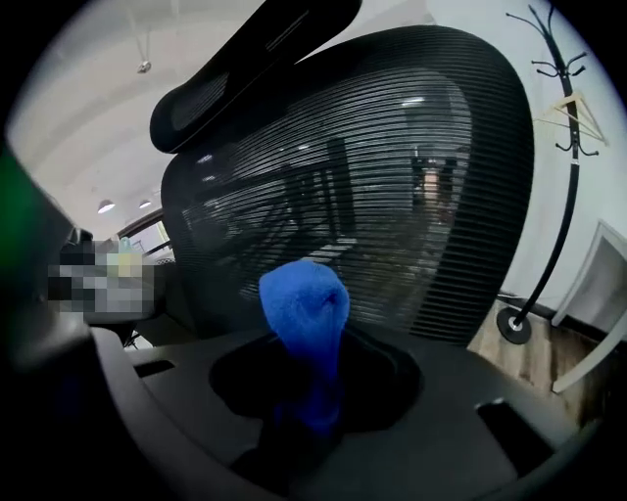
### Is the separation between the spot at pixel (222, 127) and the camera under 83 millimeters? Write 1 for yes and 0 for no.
0

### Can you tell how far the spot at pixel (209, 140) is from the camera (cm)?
approximately 15 centimeters

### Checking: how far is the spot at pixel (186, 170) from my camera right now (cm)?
approximately 20 centimeters

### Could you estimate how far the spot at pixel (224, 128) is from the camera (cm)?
approximately 14 centimeters

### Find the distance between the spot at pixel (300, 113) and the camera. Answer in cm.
approximately 11 centimeters

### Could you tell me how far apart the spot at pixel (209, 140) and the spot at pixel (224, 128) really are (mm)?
approximately 39 millimeters

